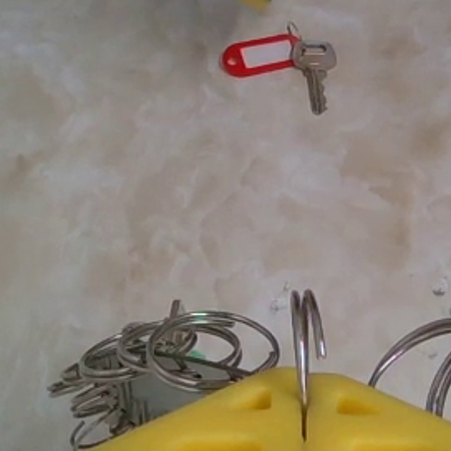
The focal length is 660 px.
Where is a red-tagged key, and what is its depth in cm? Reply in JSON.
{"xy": [247, 58], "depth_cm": 37.5}
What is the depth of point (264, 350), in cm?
27.7
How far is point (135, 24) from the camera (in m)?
0.396
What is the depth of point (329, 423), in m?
0.075
